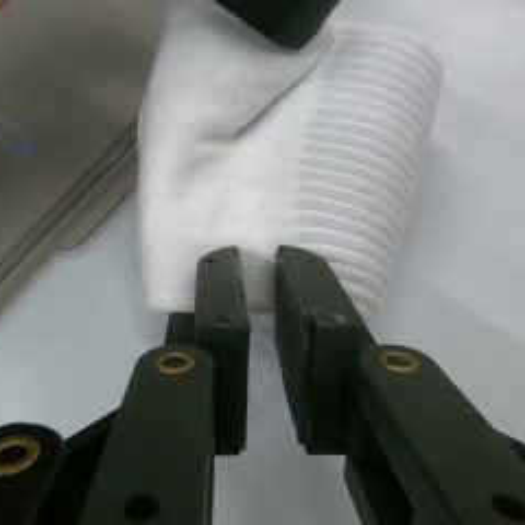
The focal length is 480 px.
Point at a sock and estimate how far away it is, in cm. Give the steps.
Location: (305, 141)
Opposite edges: (141, 150), (414, 189)
Apparent size = sqrt((414 - 141)**2 + (189 - 150)**2) = 276 px
Physical size ~ 6.0 cm
Distance = focal length * physical size / apparent size = 480 * 6.0 / 276 = 10.4 cm
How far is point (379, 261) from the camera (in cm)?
9.9
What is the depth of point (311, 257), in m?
0.094
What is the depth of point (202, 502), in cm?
4.7
